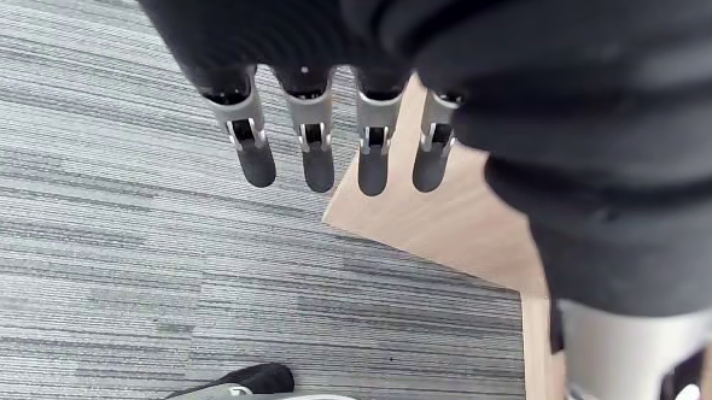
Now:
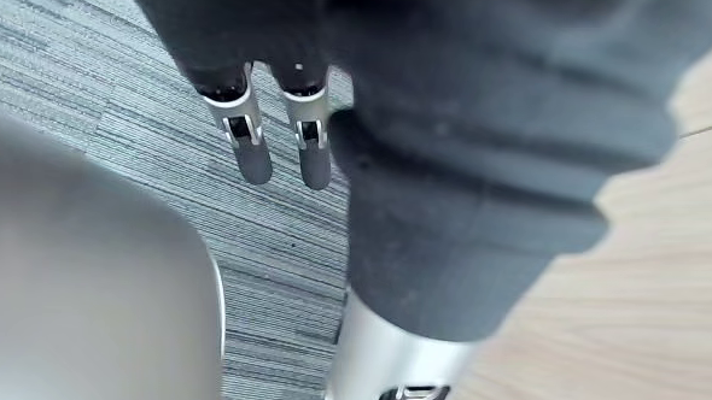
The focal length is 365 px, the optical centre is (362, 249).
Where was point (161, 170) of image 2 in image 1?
[258, 322]
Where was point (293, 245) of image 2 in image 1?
[392, 358]
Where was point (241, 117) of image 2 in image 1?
on the gripper
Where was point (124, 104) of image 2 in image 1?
[217, 270]
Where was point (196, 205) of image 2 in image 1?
[295, 346]
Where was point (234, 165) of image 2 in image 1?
[321, 295]
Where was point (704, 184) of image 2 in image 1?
out of view
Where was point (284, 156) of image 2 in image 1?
[363, 270]
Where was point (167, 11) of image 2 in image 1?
on the gripper
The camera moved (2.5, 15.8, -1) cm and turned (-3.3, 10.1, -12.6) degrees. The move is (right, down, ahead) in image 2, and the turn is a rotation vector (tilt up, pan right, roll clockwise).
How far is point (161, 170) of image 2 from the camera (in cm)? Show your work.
In image 1: (258, 322)
Lens distortion: small
With the camera's turn undone = (258, 322) rotated by (3.3, -10.1, 12.6) degrees = (173, 272)
Disparity in y = 272 − 170 = 102 px
Pixels from centre = 272 − 249 = 23 px
Depth = (focal length × move down − pixels from centre × move ahead) / disparity = (365 × 15.8 − 23 × (-1)) / 102 = (5767 − (-23)) / 102 = 5790 / 102 = 56.8 cm
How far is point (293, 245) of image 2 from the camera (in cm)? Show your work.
In image 1: (392, 358)
Lens distortion: small
With the camera's turn undone = (392, 358) rotated by (3.3, -10.1, 12.6) degrees = (306, 333)
Disparity in y = 333 − 245 = 88 px
Pixels from centre = 333 − 249 = 84 px
Depth = (focal length × move down − pixels from centre × move ahead) / disparity = (365 × 15.8 − 84 × (-1)) / 88 = (5767 − (-84)) / 88 = 5851 / 88 = 66.5 cm
